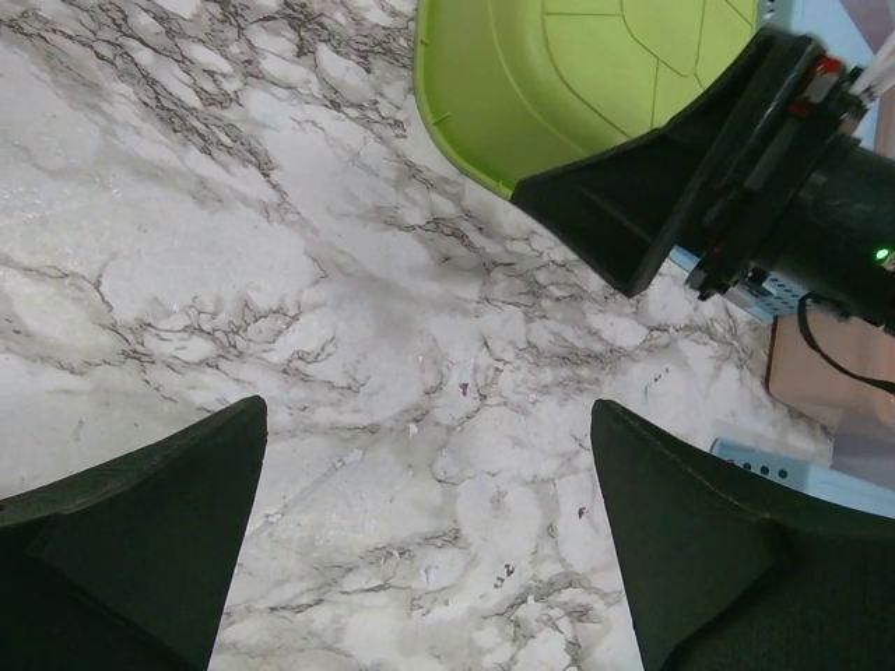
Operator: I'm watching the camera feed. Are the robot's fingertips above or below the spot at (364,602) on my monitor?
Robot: Above
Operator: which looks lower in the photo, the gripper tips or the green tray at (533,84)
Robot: The gripper tips
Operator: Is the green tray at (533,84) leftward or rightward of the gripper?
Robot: Right
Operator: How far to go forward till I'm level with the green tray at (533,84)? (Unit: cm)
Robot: 22.6 cm
